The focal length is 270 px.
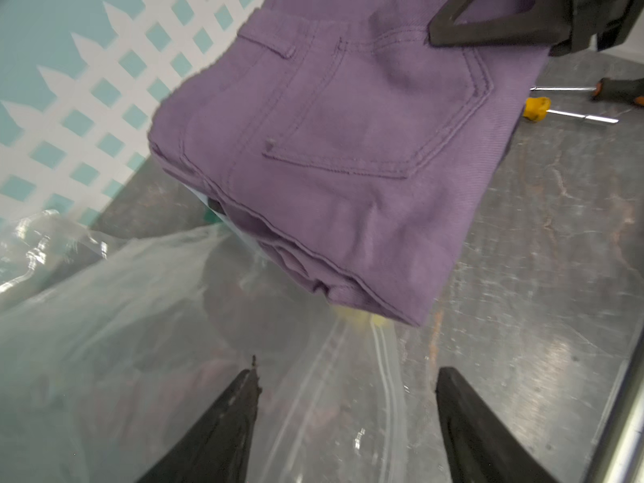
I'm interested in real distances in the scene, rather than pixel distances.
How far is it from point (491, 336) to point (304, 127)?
272 mm

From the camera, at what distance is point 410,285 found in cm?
15.4

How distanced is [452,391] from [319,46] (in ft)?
0.82

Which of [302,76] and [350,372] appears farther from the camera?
[350,372]

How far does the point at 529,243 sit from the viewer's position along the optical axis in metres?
0.29

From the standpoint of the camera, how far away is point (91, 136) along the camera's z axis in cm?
46.1

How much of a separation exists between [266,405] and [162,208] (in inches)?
13.00

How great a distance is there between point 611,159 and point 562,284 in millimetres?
162

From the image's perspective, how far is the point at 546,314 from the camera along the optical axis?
26.9 centimetres

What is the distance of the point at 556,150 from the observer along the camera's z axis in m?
0.32

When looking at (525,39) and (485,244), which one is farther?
(485,244)

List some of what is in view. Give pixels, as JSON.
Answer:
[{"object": "bag", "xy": [120, 313]}]

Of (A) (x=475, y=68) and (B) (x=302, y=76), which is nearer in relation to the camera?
(A) (x=475, y=68)

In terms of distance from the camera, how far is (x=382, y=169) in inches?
6.68

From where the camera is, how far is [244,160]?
0.20 meters

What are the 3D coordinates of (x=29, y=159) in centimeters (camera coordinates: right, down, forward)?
(-41.9, -11.1, 42.1)

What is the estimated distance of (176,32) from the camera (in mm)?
479

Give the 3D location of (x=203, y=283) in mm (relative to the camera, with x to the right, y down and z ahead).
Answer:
(-164, 54, 395)
